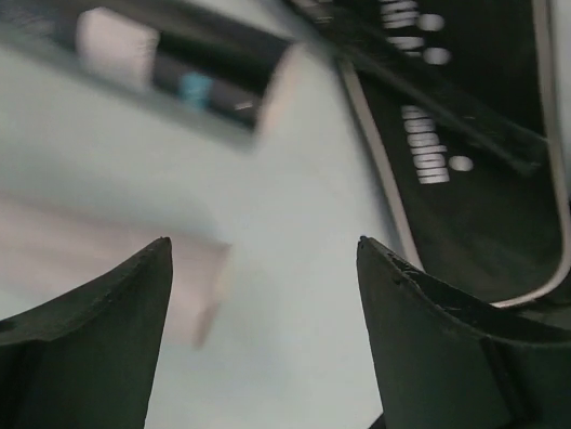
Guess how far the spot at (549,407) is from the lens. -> 5.6cm
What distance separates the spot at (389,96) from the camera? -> 28.7cm
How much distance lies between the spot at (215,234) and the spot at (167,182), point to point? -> 5.1cm
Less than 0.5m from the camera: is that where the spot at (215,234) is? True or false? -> true
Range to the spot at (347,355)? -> 29.3cm
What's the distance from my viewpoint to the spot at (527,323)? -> 8.0cm
